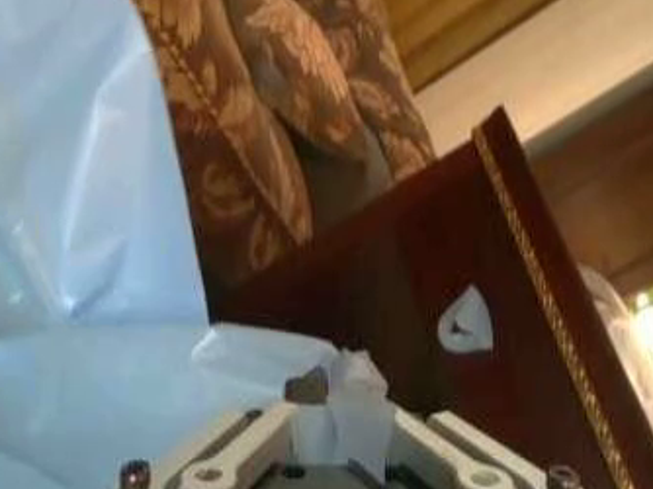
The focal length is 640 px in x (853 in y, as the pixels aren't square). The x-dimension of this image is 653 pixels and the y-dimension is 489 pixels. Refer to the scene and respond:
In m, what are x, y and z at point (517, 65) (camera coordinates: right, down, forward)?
(0.871, -0.621, 2.930)

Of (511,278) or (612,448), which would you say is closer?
(612,448)

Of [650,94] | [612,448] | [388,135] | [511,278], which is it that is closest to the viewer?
[612,448]

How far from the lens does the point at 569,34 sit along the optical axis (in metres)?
2.861

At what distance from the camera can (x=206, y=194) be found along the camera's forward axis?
1109 millimetres

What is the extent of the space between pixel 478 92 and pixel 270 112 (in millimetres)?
1893

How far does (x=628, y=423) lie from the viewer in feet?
2.044

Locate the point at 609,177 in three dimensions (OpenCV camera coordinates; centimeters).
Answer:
(118.6, -21.9, 273.1)

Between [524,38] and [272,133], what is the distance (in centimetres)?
208.2

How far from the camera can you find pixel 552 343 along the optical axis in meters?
0.680

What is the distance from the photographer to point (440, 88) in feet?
10.019

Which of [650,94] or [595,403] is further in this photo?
[650,94]

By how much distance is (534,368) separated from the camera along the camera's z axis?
678 mm

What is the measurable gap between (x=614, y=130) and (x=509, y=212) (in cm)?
209.3

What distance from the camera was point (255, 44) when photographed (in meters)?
1.314

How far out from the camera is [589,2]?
113.27 inches

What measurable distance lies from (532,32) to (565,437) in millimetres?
2587

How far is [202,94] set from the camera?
1010mm

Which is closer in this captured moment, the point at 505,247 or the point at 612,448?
the point at 612,448

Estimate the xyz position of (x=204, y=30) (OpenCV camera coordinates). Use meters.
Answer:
(-0.200, -0.263, 1.014)

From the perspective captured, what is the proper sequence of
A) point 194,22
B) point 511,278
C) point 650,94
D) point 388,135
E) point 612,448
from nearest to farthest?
point 612,448
point 511,278
point 194,22
point 388,135
point 650,94

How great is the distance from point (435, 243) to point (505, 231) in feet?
0.270

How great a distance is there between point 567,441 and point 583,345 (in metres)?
0.076
